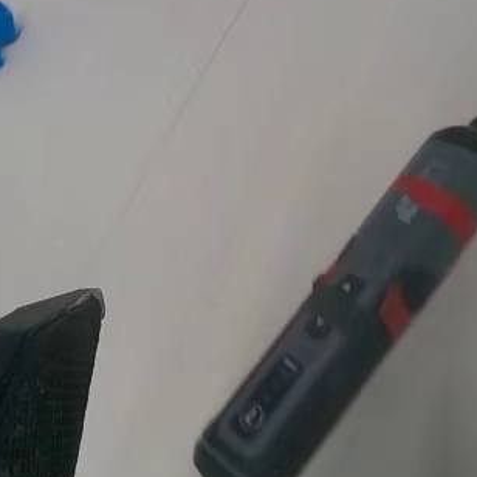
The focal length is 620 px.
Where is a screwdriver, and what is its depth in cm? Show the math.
Pixel: (253, 451)
Edge pixels: (384, 197), (459, 252)
Size in the image = √((459 − 384)² + (252 − 197)²) = 93 px
True size ≈ 3.1 cm
Depth = focal length × true size ÷ size in the image = 620 × 3.1 ÷ 93 = 20.7 cm
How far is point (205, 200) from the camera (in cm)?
29.0
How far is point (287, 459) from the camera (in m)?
0.190
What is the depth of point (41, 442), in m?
0.074
